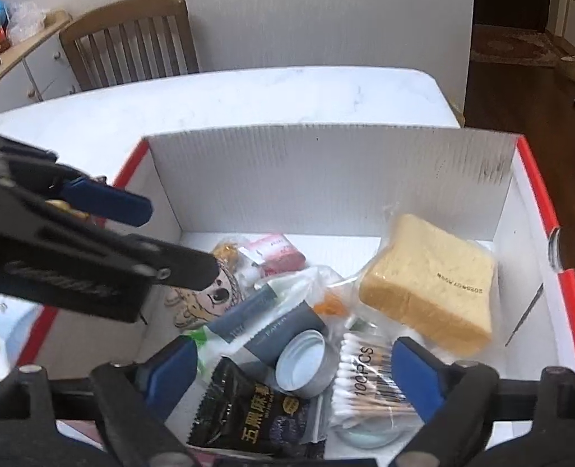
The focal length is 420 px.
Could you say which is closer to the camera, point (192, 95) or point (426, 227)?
point (426, 227)

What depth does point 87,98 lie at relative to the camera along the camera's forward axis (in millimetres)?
610

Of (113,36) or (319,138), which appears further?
(113,36)

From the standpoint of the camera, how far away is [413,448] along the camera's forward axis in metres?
0.06

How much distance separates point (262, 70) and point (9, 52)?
911 mm

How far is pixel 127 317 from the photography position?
13.2 cm

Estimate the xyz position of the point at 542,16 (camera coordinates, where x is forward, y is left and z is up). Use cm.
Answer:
(217.8, -171.8, 149.8)

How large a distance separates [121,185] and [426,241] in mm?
202

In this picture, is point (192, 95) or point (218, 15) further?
point (218, 15)

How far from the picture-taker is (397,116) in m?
0.45

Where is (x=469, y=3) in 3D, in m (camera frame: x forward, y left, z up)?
(1.014, -0.530, 0.683)

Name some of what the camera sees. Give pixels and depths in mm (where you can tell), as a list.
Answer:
- black snack packet [249, 416]: 205 mm
- round metal tin [302, 363]: 230 mm
- plush doll [207, 292]

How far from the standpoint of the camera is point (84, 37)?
3.572 ft

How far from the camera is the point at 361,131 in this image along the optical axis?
0.26m

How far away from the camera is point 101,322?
0.784 ft

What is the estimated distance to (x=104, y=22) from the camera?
3.440ft

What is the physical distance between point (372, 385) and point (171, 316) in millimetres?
155

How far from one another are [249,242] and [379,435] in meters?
0.18
